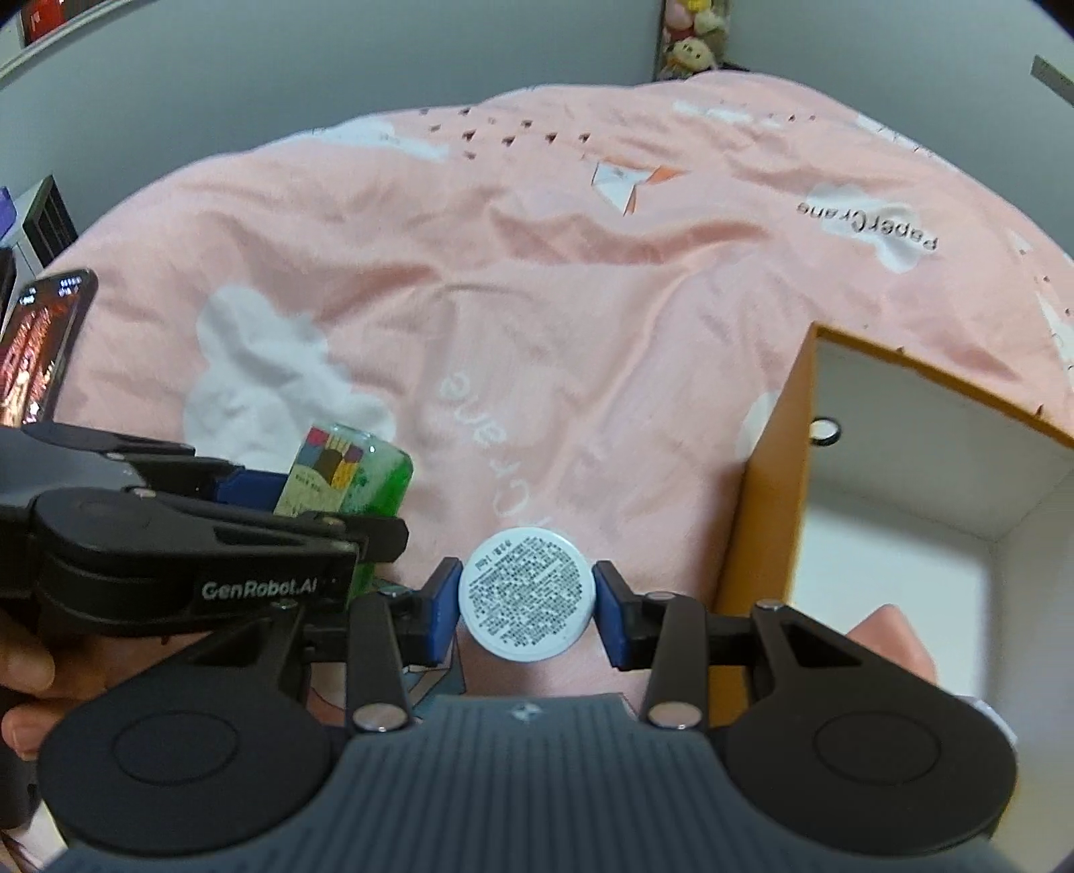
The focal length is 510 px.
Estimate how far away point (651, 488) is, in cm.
26.0
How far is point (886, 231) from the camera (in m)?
0.406
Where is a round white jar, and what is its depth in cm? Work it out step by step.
Pixel: (527, 595)
Endpoints: (488, 651), (564, 538)
Size in the image = √((564 − 488)² + (651 − 538)²) = 136 px
True size ≈ 3.5 cm
Distance from the camera = focal length × true size ÷ size in the image = 510 × 3.5 ÷ 136 = 13.1 cm
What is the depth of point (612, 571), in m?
0.129
